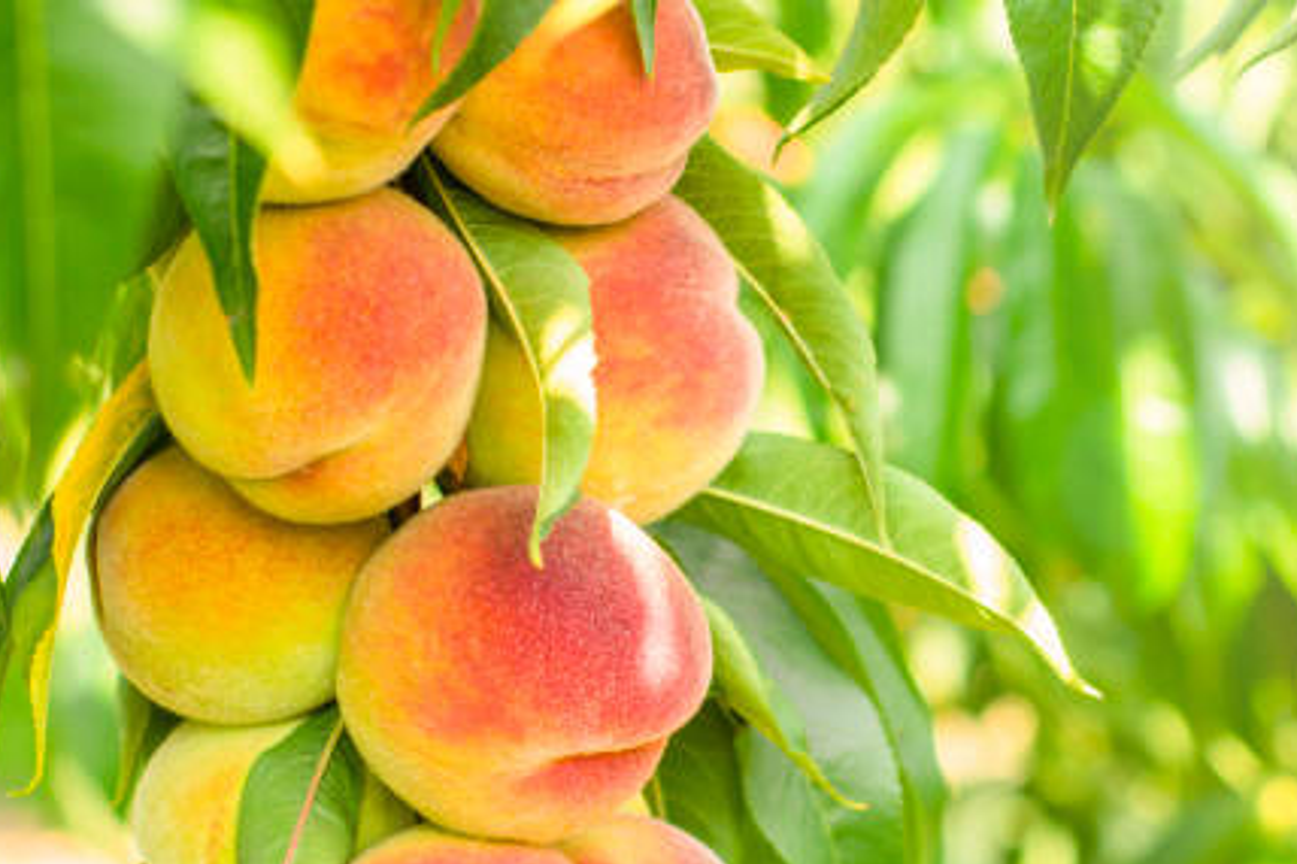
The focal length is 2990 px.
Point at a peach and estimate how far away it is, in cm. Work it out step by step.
Position in the image: (519, 665)
Edges: (340, 689), (710, 641)
Span in the image = sqrt((710 - 340)^2 + (689 - 641)^2) = 373 px
Physical span: about 7.5 cm
Distance = focal length * physical span / span in the image = 2990 * 7.5 / 373 = 60.1 cm
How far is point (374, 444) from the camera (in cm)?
60.3
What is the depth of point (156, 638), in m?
0.62
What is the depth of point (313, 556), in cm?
63.1
